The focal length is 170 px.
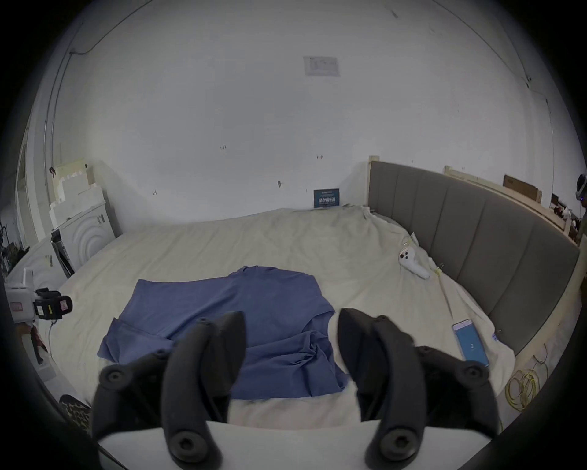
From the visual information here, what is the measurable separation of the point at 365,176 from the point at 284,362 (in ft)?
3.850

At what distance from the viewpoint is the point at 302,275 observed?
508 millimetres

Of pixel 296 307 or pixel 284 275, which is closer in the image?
pixel 296 307

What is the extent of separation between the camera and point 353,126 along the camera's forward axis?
95.3 centimetres

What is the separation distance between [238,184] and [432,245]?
1110 millimetres

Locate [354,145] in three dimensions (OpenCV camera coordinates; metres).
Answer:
(0.403, -0.597, 1.011)

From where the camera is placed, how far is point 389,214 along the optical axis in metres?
0.788

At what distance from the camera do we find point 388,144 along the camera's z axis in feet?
3.292

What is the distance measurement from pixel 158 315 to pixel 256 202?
90.6 cm

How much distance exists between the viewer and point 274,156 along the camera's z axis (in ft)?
3.353

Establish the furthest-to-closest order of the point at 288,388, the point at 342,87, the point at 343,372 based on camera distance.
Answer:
1. the point at 342,87
2. the point at 343,372
3. the point at 288,388

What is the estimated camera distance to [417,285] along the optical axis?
16.54 inches

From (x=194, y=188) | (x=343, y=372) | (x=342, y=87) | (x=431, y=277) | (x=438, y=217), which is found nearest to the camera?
(x=343, y=372)

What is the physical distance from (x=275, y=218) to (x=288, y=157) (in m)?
0.401

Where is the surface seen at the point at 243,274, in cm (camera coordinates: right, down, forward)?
(-15.9, 12.1, 52.4)

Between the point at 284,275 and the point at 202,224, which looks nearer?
the point at 284,275

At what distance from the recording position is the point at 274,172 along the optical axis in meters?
1.067

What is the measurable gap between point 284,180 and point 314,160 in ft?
0.762

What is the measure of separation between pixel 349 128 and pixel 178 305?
127.3cm

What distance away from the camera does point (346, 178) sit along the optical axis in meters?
1.110

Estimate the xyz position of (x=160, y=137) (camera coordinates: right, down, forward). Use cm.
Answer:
(-94.6, -69.4, 86.7)

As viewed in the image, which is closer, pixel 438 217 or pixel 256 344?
pixel 256 344

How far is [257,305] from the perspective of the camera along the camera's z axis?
16.89 inches
